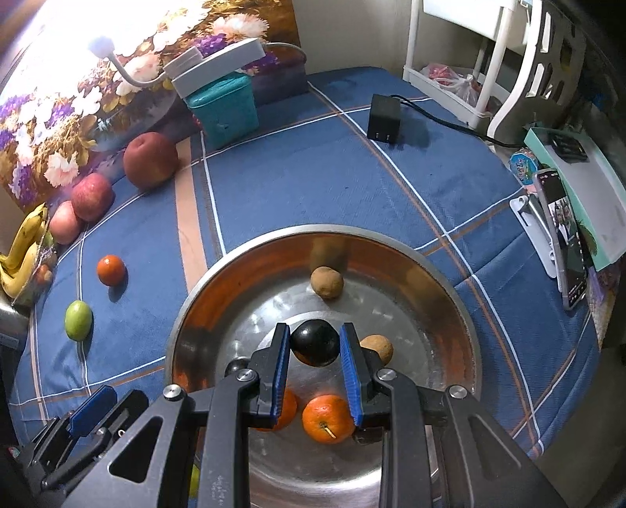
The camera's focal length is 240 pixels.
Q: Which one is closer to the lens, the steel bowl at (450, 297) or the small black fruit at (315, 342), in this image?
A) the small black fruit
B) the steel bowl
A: A
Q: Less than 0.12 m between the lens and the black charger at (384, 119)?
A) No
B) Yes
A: A
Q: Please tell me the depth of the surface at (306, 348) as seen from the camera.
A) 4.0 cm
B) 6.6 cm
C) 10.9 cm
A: C
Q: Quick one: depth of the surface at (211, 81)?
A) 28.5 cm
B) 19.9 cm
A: B
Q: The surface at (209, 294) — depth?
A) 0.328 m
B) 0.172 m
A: B
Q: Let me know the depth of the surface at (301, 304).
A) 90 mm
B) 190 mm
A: B
